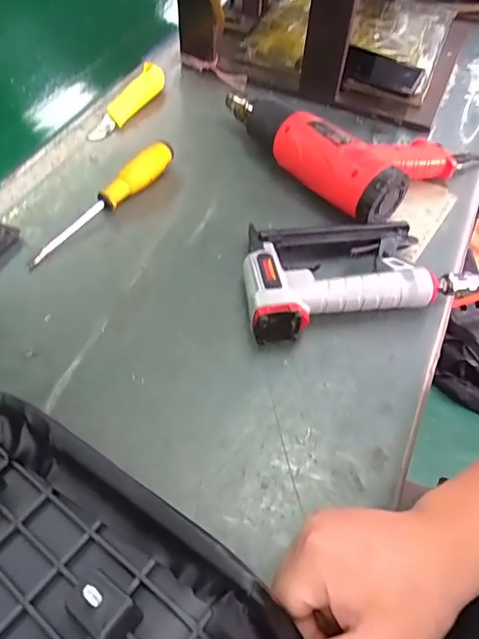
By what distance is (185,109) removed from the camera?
68.7 centimetres

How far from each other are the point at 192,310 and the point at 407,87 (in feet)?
1.54

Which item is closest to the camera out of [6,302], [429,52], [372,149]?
[6,302]

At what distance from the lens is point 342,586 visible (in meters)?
0.26

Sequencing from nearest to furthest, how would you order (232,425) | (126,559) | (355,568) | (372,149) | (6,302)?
(355,568) → (126,559) → (232,425) → (6,302) → (372,149)

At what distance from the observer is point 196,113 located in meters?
0.69

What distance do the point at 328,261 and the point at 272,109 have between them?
0.763 ft

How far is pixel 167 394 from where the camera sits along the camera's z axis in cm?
43.4

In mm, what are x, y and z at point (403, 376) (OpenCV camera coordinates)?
(157, 54, 461)

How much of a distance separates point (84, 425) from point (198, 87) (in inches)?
21.49

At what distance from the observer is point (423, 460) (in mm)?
1207

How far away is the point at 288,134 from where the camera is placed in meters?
0.57

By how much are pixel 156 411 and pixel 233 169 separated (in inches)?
13.87

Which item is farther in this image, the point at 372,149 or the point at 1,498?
the point at 372,149

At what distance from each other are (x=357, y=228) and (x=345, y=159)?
0.261 feet

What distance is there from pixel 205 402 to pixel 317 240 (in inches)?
8.48

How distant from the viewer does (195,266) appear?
533mm

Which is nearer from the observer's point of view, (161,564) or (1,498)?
(161,564)

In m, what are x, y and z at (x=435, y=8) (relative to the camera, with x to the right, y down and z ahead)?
(0.345, -0.546, 0.847)

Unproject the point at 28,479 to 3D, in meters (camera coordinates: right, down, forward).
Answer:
(-0.147, 0.111, 0.336)

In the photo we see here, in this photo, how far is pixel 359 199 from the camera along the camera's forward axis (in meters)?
0.53

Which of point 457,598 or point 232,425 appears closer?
point 457,598

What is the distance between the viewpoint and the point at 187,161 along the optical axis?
0.63 metres
